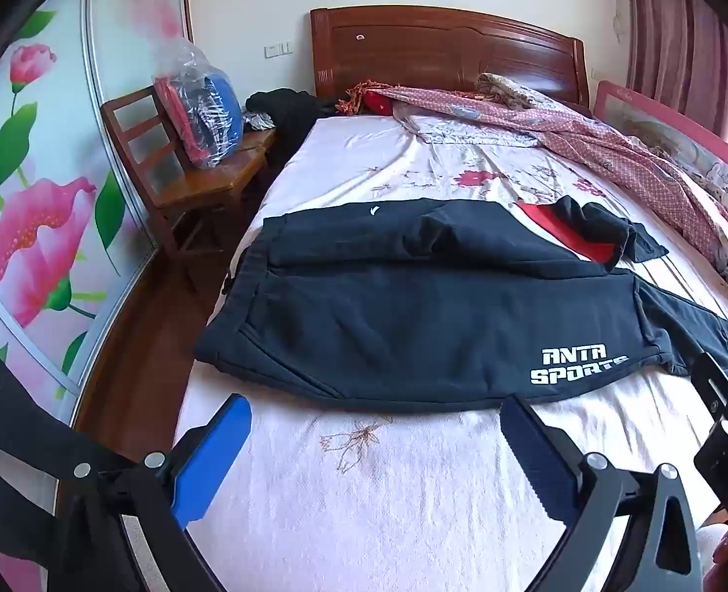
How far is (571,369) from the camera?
25.7 cm

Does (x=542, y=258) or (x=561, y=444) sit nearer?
(x=561, y=444)

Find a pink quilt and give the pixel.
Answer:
(621, 150)

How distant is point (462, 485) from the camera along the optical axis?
195mm

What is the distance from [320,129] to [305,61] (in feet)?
2.720

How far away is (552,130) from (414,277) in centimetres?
96.4

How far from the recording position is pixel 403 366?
27.2cm

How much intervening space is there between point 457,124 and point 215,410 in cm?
111.4

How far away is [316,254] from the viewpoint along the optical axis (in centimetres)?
37.0

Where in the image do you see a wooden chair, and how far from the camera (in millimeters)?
[188,180], 912 millimeters

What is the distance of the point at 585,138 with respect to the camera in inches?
28.63

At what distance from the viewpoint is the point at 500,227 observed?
42.4cm

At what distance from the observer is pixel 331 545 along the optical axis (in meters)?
0.168

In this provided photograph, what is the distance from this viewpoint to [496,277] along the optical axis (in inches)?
13.94

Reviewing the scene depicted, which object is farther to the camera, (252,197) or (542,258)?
(252,197)

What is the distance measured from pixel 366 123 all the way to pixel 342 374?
1.059m

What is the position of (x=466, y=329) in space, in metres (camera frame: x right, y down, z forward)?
(0.107, 0.034, 0.301)

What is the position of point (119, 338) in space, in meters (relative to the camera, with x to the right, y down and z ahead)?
(-0.987, 0.153, 0.914)

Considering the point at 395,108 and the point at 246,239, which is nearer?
the point at 246,239
